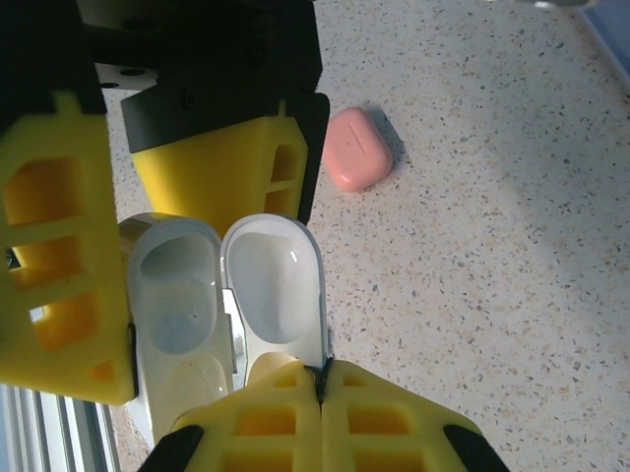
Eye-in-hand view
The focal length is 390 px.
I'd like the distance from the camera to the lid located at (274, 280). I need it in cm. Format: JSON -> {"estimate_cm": 8.3}
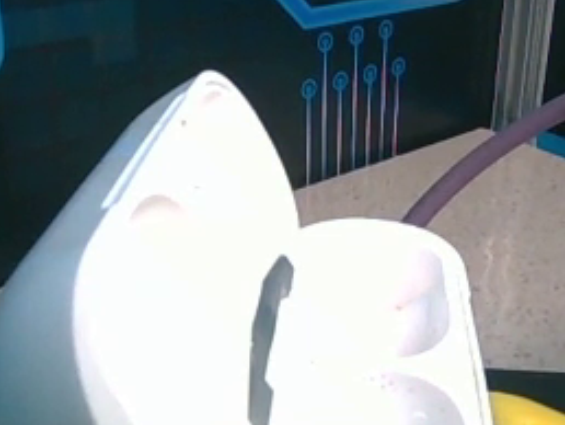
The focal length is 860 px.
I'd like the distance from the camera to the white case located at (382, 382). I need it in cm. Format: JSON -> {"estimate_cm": 7.7}
